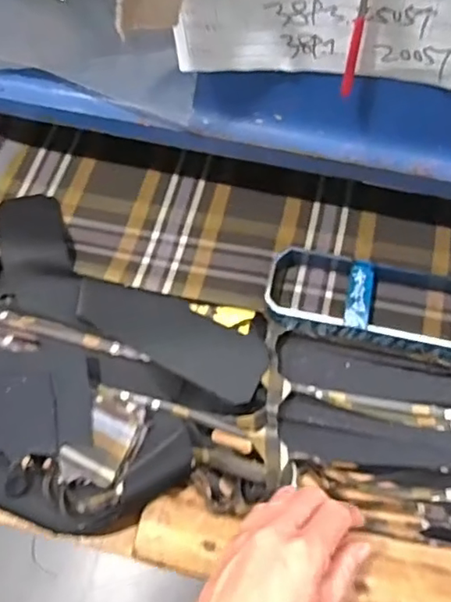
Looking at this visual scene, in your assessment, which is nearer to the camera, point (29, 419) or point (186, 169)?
point (29, 419)

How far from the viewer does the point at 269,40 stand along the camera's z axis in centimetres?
36.6

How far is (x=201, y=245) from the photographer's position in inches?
20.32

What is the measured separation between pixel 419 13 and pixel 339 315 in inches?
9.36

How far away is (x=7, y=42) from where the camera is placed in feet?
1.418

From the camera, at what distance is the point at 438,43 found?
0.337 m

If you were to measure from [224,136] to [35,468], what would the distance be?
30.4cm

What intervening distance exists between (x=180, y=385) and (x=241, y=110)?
224 mm

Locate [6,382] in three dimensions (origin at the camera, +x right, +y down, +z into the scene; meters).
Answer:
(-0.173, 0.063, 0.468)

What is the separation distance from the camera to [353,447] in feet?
1.544

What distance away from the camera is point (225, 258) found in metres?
0.511

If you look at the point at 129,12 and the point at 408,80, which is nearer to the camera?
the point at 129,12

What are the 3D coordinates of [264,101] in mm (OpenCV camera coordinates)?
(29, -150, 426)

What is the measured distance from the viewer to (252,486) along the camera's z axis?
452 millimetres

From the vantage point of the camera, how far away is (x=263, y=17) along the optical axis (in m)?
0.350

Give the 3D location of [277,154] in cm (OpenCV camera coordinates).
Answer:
(4.1, -11.6, 45.3)

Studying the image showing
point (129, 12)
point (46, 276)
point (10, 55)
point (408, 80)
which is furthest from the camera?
point (46, 276)

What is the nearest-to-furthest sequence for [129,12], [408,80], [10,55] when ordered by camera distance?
[129,12] → [408,80] → [10,55]

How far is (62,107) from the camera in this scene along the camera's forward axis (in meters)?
0.467

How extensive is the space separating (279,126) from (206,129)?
0.191 ft

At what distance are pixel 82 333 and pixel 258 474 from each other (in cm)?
18.1

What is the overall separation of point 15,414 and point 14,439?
1.9 centimetres

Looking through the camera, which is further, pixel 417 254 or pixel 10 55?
pixel 417 254
